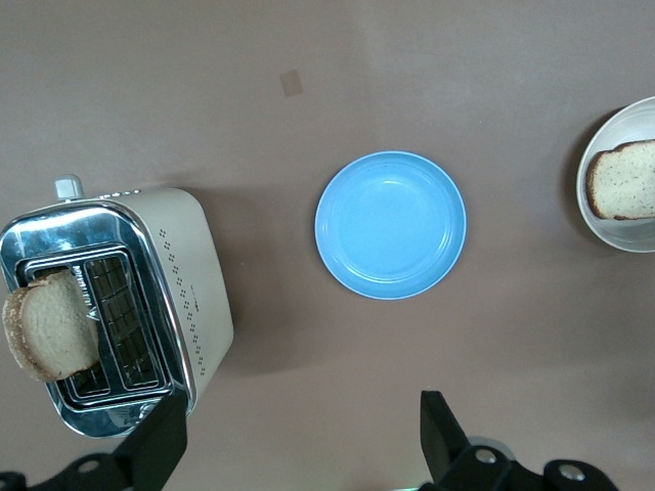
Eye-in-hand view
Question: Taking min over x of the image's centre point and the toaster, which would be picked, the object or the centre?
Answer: the object

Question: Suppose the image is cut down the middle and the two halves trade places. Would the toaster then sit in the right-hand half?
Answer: yes

